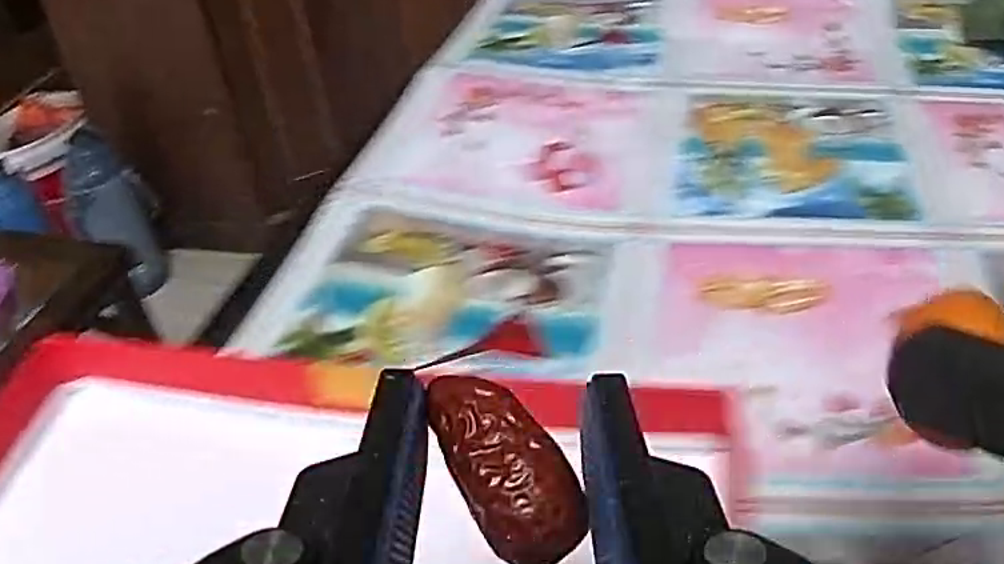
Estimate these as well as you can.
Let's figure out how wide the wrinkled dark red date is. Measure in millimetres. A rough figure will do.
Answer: 15
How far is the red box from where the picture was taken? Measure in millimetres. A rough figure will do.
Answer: 282
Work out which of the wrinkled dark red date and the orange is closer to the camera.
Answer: wrinkled dark red date
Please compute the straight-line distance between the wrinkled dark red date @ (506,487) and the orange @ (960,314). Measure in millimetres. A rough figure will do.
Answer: 93
